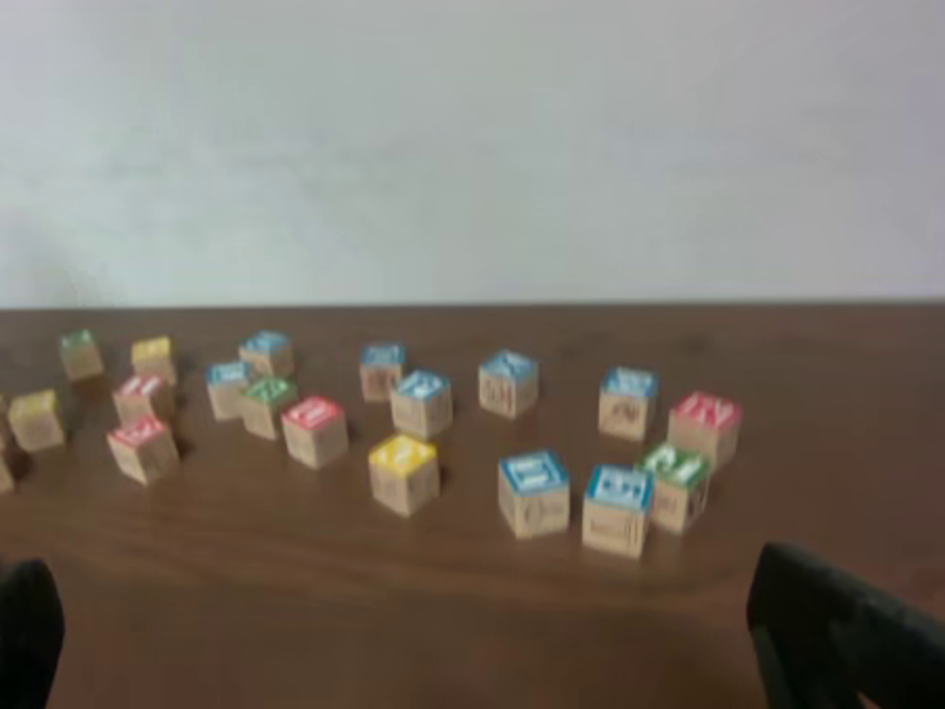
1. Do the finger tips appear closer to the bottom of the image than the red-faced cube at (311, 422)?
Yes.
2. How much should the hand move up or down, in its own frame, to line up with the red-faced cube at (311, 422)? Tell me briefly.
You'd move 13.7 centimeters down.
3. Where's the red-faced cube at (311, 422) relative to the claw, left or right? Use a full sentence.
Relative to my fingers, the red-faced cube at (311, 422) is on my left.
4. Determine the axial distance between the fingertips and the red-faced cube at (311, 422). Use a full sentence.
The red-faced cube at (311, 422) lies ahead of the gripper tips, along the gripper axis, by 30.2 centimeters.
